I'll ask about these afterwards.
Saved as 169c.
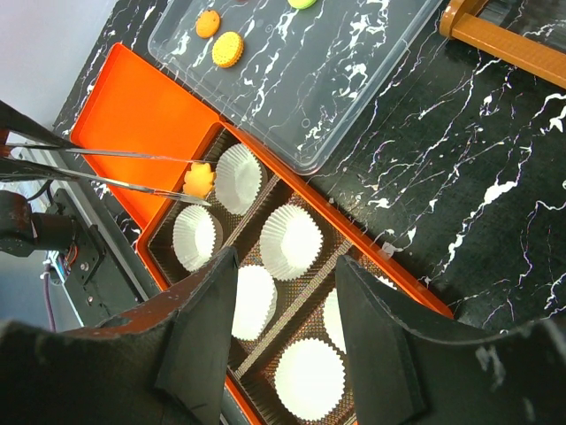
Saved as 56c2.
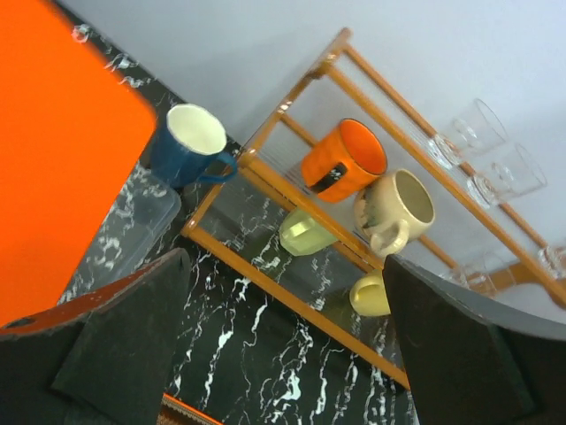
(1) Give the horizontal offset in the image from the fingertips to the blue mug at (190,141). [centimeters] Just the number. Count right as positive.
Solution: -12.5
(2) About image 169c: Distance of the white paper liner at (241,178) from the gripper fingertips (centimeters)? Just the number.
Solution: 26.5
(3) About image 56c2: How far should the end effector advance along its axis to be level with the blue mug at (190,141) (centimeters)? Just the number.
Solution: 29.4
